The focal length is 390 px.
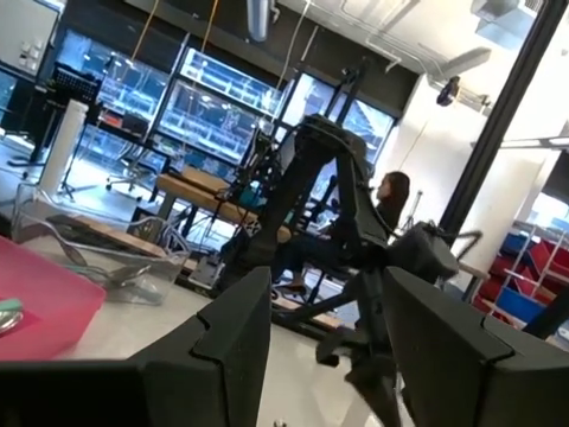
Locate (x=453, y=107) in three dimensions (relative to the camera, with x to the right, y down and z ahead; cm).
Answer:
(199.9, -125.4, 449.5)

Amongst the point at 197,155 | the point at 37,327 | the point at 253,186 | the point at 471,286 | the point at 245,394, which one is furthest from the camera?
the point at 197,155

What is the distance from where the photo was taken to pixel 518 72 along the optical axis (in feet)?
2.42

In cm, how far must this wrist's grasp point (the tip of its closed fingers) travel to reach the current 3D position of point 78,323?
43.0

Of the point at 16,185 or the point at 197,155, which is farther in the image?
the point at 197,155

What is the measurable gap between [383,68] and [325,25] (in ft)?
2.83

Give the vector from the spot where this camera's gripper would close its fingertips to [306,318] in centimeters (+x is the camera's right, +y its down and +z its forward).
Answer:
(3.4, 20.0, 69.3)

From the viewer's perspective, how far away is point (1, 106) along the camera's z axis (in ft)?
12.84

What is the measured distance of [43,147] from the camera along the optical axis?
3736mm

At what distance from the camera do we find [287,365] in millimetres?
633

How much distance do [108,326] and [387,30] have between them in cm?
436.5

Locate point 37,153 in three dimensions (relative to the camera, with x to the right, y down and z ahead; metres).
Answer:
(-2.398, -0.581, 3.751)

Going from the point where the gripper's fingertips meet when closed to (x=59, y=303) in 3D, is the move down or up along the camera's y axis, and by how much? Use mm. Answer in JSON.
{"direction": "down", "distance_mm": 88}

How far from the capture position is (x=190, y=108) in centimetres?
436.9

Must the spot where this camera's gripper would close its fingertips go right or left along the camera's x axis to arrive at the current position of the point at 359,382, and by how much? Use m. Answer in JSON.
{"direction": "right", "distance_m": 0.069}

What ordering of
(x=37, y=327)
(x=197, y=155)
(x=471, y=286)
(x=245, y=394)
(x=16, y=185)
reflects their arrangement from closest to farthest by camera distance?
(x=245, y=394) < (x=37, y=327) < (x=16, y=185) < (x=471, y=286) < (x=197, y=155)

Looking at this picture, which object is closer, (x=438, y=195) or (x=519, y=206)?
(x=519, y=206)

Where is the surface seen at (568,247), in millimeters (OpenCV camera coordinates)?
(2824, 336, 3724)

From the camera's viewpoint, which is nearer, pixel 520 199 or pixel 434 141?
pixel 520 199

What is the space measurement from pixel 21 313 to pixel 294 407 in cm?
36.4

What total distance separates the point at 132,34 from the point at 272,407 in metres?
4.55

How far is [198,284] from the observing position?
0.77 meters

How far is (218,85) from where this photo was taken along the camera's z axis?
14.440 feet

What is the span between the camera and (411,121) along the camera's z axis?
452.0 centimetres

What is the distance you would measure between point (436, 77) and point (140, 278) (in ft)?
14.92

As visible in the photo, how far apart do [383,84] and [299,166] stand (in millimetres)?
4413

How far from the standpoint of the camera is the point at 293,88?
4.53 m
